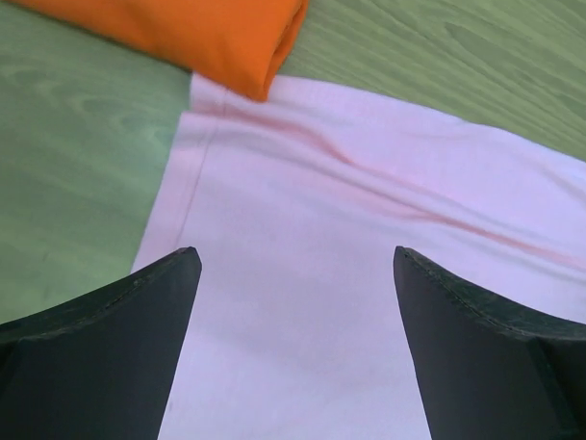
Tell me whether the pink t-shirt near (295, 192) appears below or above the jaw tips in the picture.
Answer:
In the picture, the pink t-shirt near (295, 192) is above the jaw tips.
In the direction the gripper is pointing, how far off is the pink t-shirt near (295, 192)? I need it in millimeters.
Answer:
Roughly 110 mm ahead of the tips.
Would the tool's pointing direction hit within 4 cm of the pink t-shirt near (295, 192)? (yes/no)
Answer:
No.
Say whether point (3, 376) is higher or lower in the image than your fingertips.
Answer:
Point (3, 376) is lower in the image.
